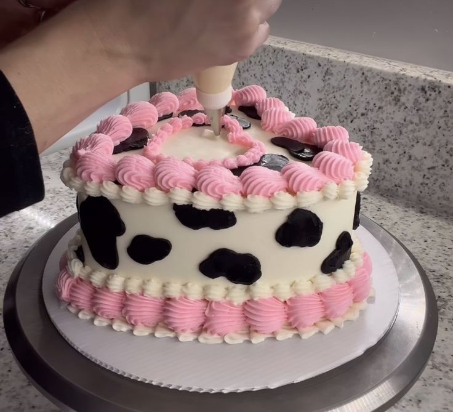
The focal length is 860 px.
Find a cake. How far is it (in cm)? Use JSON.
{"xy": [215, 223], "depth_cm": 57.0}
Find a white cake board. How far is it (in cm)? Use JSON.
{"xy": [224, 355], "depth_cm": 57.4}
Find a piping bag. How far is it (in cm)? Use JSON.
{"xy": [215, 92], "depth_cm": 58.6}
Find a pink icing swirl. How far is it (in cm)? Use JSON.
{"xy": [303, 177], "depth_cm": 57.2}
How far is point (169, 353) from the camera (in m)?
0.576
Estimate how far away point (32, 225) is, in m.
0.773
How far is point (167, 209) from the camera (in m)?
0.574
